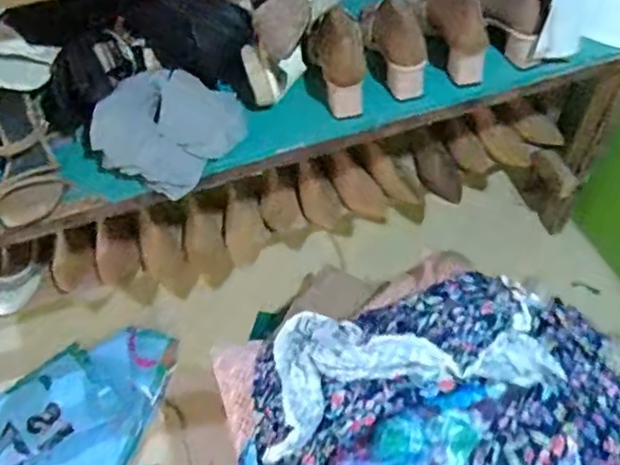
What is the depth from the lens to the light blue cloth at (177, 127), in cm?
90.5
